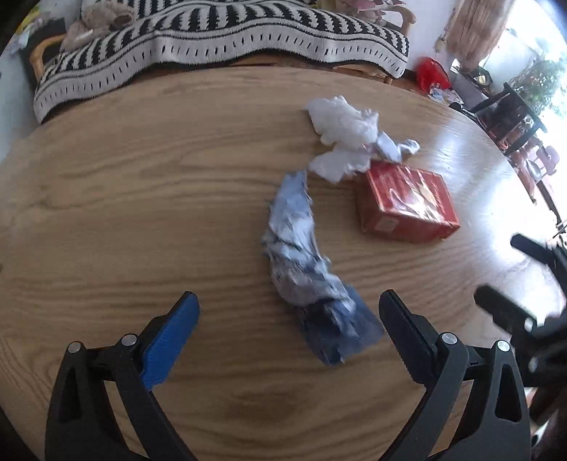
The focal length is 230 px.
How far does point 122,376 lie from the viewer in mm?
45

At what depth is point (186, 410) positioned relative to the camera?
88 millimetres

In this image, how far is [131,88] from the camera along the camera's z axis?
225mm

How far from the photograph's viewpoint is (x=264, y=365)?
0.108 m

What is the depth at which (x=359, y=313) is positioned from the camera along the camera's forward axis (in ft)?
0.322

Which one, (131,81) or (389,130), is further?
(131,81)

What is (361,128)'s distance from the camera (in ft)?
0.478

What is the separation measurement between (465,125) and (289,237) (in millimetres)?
462

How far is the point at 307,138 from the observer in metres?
0.194

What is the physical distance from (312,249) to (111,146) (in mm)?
221

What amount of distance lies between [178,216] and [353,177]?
5.49 inches

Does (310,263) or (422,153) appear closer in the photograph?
(310,263)

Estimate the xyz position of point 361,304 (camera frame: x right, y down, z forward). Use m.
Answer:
(0.039, 0.037, 0.104)

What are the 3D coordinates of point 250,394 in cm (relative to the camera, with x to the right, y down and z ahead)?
(-1.8, 9.0, 9.9)

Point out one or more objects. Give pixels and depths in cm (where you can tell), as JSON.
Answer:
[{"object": "crumpled blue-and-white wrapper", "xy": [304, 263], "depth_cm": 10.7}, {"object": "round wooden table", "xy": [121, 212], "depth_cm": 13.8}, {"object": "red box", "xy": [408, 203], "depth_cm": 13.9}, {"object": "black-and-white striped throw", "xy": [220, 33]}, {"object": "red bag", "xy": [431, 73], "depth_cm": 133.6}]

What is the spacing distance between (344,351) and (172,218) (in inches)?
5.22

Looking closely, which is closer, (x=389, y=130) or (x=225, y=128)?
(x=225, y=128)

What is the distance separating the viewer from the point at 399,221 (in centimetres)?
13.6
